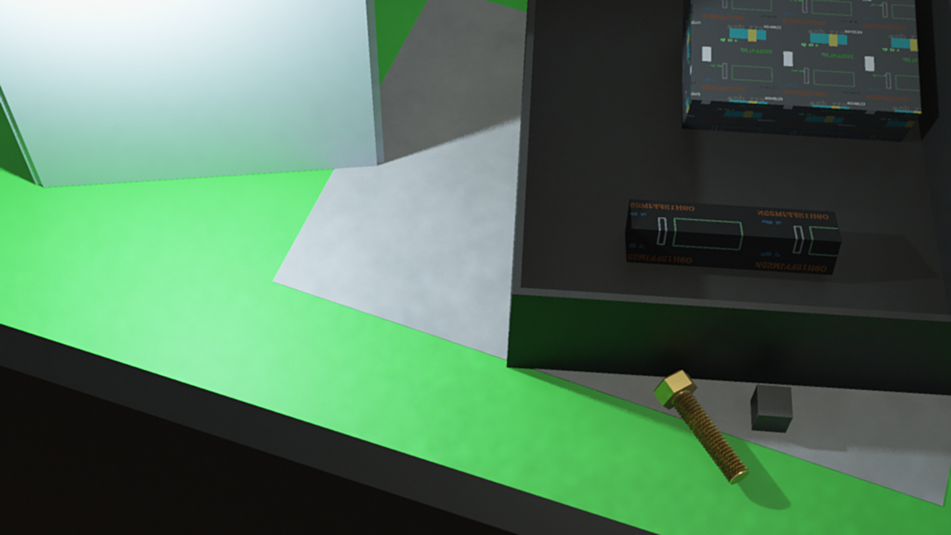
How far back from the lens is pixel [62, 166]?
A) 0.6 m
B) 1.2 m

B) 1.2 m

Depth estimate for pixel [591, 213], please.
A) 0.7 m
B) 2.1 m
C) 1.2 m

C) 1.2 m

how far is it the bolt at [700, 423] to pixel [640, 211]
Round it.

0.2 m.

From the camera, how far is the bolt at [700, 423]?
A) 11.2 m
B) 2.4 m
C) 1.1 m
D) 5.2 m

C) 1.1 m

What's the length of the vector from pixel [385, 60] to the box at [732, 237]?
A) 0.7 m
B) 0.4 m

B) 0.4 m

